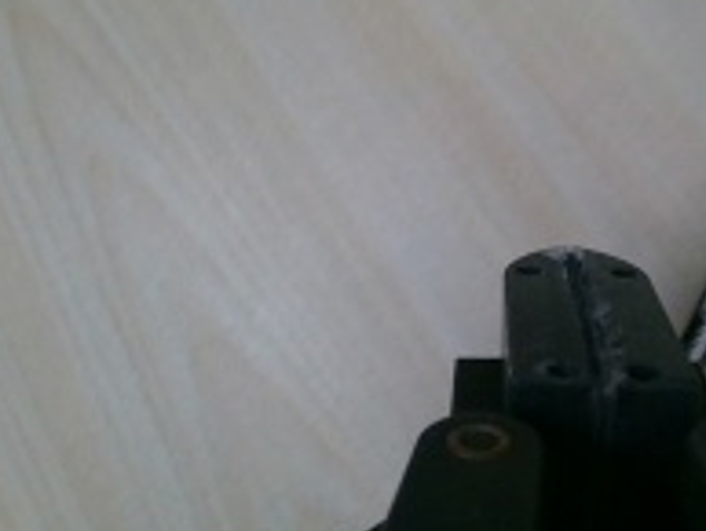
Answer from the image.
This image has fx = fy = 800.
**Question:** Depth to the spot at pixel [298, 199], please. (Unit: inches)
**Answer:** Around 6.0 in.

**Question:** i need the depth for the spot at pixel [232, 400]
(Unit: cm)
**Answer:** The camera is 15.1 cm from the spot at pixel [232, 400].

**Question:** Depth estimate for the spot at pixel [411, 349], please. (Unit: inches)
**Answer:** About 5.5 in from the camera.

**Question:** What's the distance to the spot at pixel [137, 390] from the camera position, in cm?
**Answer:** Its depth is about 15.8 cm.

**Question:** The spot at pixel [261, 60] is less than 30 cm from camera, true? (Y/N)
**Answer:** Y

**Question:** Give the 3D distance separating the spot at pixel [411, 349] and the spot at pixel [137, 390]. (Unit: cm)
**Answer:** It's about 5.4 cm.

